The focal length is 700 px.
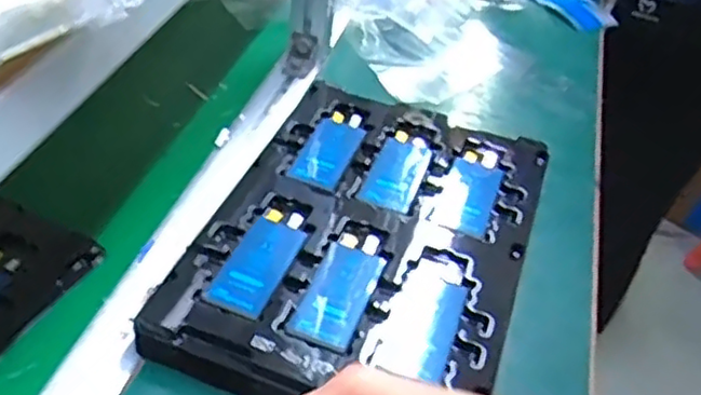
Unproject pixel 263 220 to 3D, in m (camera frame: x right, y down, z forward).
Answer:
(-0.067, 0.018, 0.538)

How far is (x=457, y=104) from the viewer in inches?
28.96

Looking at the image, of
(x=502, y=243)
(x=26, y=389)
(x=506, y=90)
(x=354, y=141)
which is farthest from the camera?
(x=506, y=90)

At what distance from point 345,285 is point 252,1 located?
44.8 cm

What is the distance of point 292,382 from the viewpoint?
430mm

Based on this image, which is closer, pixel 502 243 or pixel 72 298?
pixel 72 298

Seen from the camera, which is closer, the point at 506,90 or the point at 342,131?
the point at 342,131

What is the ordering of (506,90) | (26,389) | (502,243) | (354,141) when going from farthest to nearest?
(506,90) → (354,141) → (502,243) → (26,389)

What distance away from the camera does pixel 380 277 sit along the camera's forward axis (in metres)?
0.504

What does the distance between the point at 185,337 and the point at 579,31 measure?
25.17 inches

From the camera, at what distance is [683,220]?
5.659ft

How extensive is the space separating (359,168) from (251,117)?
0.475 feet

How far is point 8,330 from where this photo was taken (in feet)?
1.515

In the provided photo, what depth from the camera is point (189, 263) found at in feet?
1.605

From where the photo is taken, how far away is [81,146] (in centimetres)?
85.2

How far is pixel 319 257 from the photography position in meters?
0.516

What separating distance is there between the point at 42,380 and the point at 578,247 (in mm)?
423

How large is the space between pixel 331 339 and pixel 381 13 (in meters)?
0.491

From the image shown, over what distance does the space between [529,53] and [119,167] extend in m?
0.516

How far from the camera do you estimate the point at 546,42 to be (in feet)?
2.809

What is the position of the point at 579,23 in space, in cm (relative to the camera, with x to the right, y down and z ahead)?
(27.6, -21.1, 89.1)

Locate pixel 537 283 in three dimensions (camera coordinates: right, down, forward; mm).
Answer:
(142, 66, 554)
